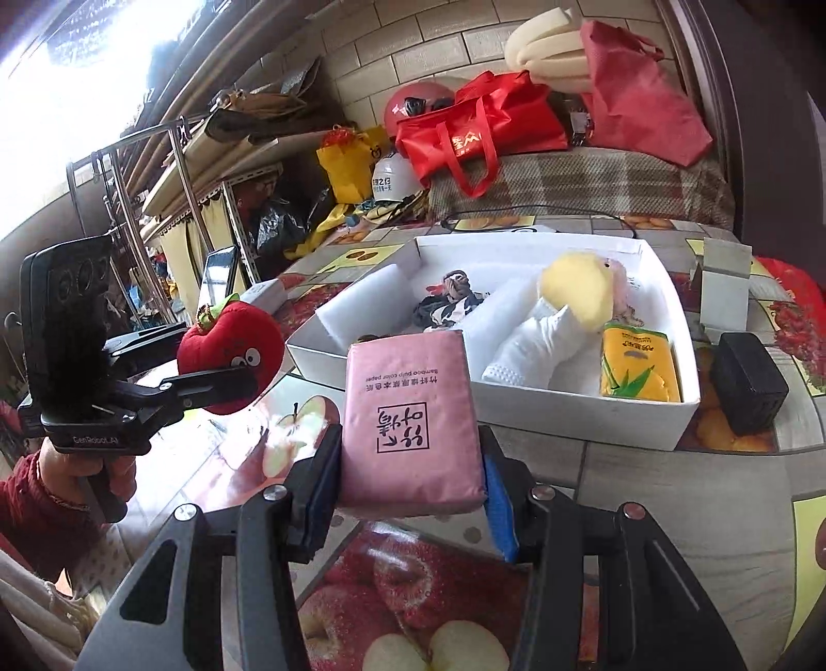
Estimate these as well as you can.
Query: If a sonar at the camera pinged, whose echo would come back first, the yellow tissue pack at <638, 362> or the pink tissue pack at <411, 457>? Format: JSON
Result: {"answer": "the pink tissue pack"}
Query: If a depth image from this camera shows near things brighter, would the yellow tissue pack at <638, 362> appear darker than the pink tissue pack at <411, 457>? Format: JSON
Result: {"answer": "yes"}
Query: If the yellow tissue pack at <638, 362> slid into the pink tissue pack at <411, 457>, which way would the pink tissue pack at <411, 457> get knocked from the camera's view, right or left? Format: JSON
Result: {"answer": "left"}
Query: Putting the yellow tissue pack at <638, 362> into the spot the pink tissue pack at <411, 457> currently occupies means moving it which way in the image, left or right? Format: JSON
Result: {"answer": "left"}
